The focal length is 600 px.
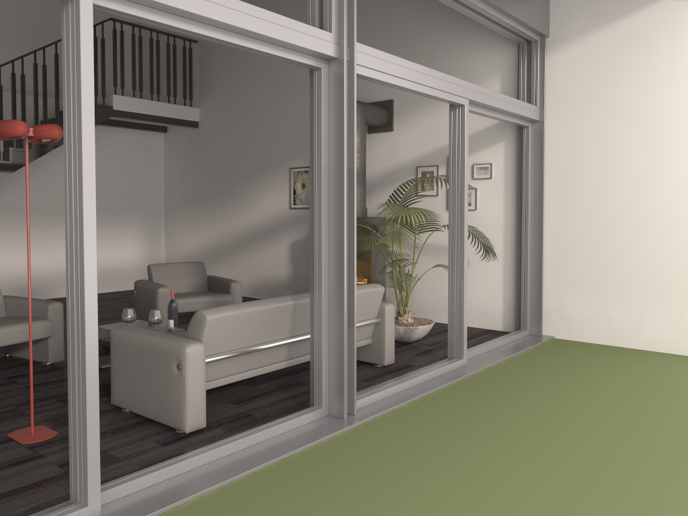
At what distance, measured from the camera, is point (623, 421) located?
12.0 ft

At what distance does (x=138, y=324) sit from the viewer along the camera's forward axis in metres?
5.02

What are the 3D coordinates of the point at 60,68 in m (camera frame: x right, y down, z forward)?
(-4.76, -2.79, 9.98)

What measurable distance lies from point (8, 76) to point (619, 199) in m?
8.98

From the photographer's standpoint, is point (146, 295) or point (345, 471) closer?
point (345, 471)

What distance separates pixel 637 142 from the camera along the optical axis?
5.57 m

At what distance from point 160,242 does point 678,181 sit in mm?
8032

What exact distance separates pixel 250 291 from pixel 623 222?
5410mm

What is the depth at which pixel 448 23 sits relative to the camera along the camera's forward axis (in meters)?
6.79

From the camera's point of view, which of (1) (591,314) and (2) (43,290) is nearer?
(1) (591,314)

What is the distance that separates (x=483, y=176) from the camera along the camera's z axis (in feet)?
21.5

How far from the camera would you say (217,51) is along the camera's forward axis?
941 cm

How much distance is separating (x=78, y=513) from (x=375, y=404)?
6.56 ft

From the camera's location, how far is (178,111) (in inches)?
372

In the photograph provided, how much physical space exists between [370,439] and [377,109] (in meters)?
4.64

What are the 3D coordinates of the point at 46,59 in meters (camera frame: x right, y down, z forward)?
(-4.90, -2.89, 9.81)

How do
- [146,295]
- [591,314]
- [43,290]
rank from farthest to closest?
[43,290]
[146,295]
[591,314]

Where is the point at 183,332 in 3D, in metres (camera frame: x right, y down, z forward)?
(-1.16, 0.71, 4.30)

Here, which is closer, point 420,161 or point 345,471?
point 345,471

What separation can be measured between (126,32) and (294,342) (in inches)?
348

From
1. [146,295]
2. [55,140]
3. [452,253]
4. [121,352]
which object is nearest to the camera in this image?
[55,140]

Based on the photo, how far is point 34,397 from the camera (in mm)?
4157

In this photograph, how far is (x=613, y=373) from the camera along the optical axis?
4760 millimetres
